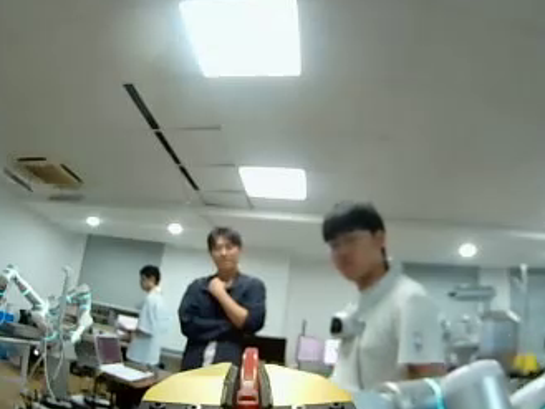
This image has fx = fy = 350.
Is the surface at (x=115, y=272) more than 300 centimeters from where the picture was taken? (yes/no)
Yes.

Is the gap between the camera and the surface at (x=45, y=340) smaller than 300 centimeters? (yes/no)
Yes.

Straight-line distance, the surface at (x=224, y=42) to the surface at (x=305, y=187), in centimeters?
Roughly 190.8 centimeters.

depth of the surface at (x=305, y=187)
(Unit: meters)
Roughly 3.416 meters.

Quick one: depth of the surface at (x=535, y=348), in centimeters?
Roughly 407.6 centimeters.

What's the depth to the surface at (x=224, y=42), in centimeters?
Roughly 174.4 centimeters.

